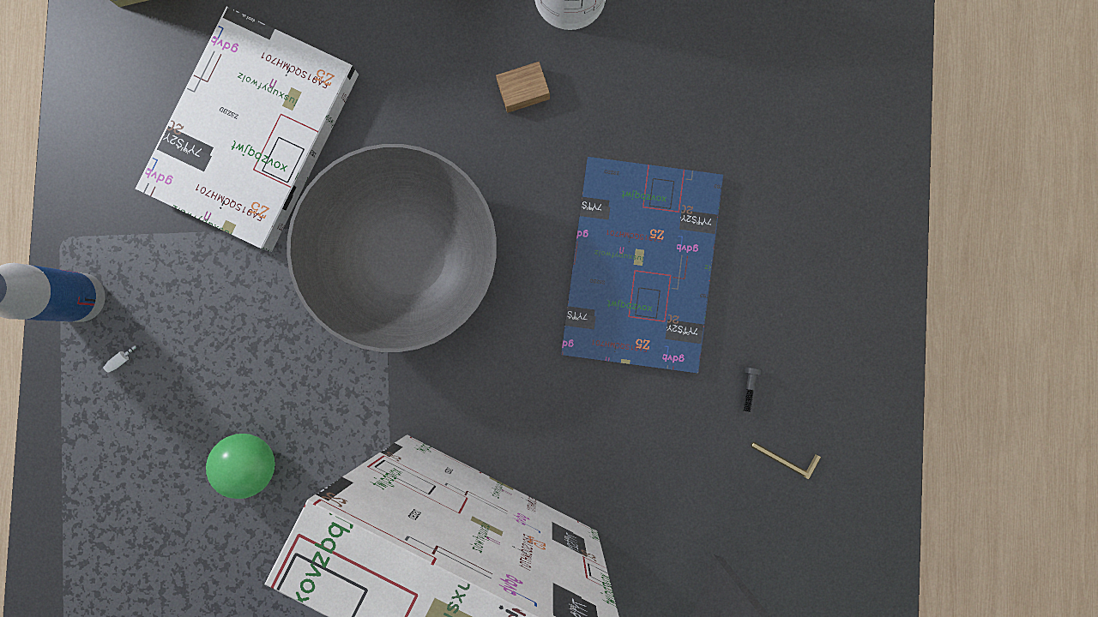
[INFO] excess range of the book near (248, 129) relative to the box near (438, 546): 258 millimetres
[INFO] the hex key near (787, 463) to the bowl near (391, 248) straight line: 413 millimetres
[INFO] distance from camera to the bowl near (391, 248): 740 millimetres
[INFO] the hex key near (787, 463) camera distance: 731 millimetres
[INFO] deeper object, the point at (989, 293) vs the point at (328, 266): the point at (989, 293)
